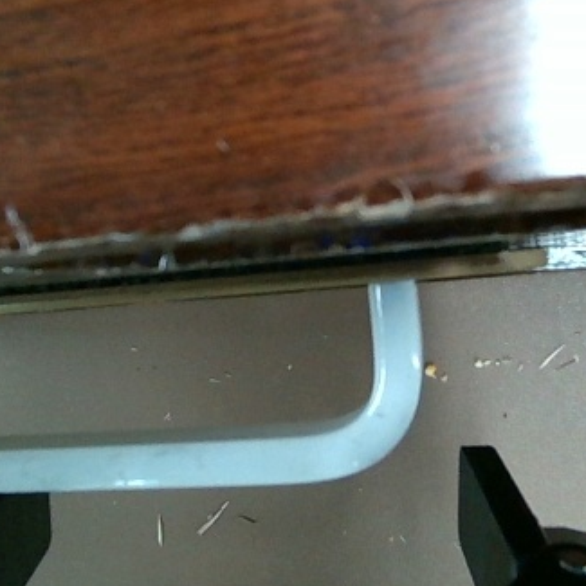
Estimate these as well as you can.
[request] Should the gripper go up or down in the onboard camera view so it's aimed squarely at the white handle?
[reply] up
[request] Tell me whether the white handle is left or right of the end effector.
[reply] right
